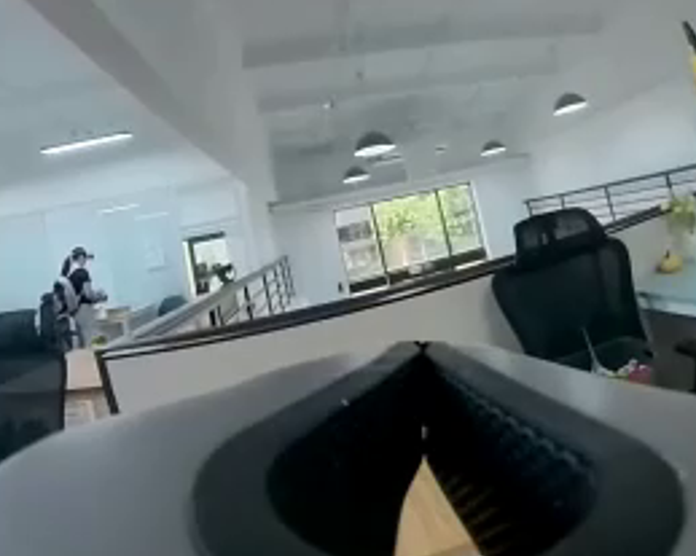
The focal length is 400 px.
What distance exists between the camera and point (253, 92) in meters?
5.70

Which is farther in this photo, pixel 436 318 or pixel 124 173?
pixel 124 173

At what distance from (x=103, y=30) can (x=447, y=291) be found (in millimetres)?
1647

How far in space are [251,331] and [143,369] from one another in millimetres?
387

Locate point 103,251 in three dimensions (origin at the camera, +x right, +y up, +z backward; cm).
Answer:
(-347.3, 22.6, -562.4)

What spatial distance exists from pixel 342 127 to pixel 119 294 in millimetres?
4311

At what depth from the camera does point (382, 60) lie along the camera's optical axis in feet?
17.58

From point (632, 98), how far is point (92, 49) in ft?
22.79

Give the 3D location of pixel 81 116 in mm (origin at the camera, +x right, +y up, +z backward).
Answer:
(-3831, 1996, -5084)

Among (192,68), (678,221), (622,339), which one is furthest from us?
(192,68)

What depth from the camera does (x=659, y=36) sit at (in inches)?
163.09

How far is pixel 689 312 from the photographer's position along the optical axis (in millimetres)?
1148

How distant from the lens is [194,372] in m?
1.40

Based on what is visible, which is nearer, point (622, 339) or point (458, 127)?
point (622, 339)

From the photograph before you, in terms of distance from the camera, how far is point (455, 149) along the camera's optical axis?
6.45 m

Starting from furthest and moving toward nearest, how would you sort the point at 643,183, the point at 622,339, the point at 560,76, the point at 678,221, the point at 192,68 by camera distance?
the point at 560,76
the point at 643,183
the point at 192,68
the point at 678,221
the point at 622,339

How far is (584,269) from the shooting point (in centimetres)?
130.0

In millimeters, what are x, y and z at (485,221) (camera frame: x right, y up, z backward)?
(2262, 879, -6473)

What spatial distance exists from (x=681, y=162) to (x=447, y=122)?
12.983 feet

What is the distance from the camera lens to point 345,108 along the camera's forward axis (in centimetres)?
653.8

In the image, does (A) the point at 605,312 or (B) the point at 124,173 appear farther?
(B) the point at 124,173

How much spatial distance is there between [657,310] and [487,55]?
5.59 meters

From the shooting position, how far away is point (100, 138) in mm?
4613
